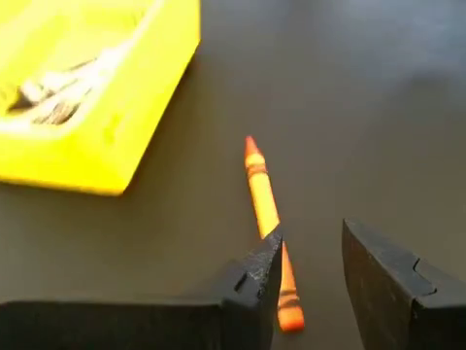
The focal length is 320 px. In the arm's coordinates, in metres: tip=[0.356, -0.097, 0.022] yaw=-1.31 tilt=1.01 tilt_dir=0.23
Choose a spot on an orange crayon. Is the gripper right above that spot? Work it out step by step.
Orange crayon: pixel (288, 307)
Where the gripper would land: (298, 261)
Offset right in the image ≈ -0.004 m
Offset up in the image ≈ -0.019 m
Image right, in the arm's axes = (cos(yaw), sin(yaw)) = (cos(-1.31), sin(-1.31)) = (0.258, -0.966)
Image up, in the arm's axes = (-sin(yaw), cos(yaw)) = (0.966, 0.258)
Move = offset right × image right + offset up × image up = -0.004 × (0.258, -0.966) + (-0.019) × (0.966, 0.258) = (-0.019, -0.001) m
New position = tip + move = (0.356, -0.097) + (-0.019, -0.001) = (0.337, -0.098) m
Distance to move = √((-0.019)² + (-0.001)²) = 0.019 m
Lined up (within 0.02 m)? 0.019 < 0.02, so yes
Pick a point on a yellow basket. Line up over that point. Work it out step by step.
Yellow basket: pixel (36, 37)
Where the gripper would land: (298, 261)
Offset right in the image ≈ -0.161 m
Offset up in the image ≈ 0.140 m
Image right, in the arm's axes = (cos(yaw), sin(yaw)) = (cos(-1.31), sin(-1.31)) = (0.258, -0.966)
Image up, in the arm's axes = (-sin(yaw), cos(yaw)) = (0.966, 0.258)
Move = offset right × image right + offset up × image up = -0.161 × (0.258, -0.966) + 0.140 × (0.966, 0.258) = (0.094, 0.192) m
New position = tip + move = (0.356, -0.097) + (0.094, 0.192) = (0.450, 0.095) m
Distance to move = √(0.094² + 0.192²) = 0.214 m
Lined up to begin with (within 0.02 m)? 0.214 ≥ 0.02, so no
